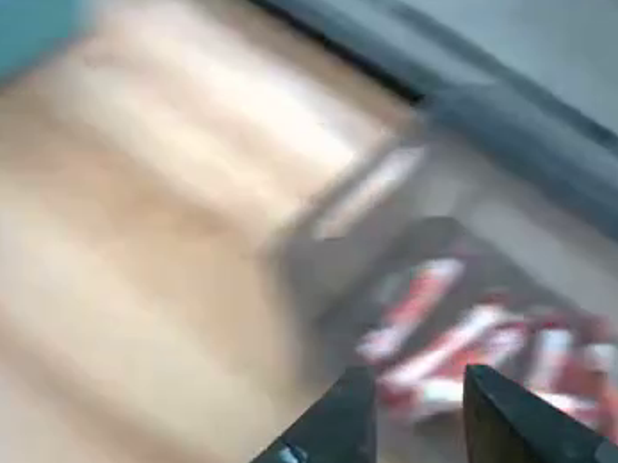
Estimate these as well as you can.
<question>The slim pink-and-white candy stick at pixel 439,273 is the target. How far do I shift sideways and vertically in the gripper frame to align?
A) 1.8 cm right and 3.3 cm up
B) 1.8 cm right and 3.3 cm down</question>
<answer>B</answer>
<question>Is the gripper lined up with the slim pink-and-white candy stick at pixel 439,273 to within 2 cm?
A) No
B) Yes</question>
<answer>A</answer>
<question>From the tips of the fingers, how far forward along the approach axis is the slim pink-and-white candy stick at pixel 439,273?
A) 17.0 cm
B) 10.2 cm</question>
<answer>A</answer>
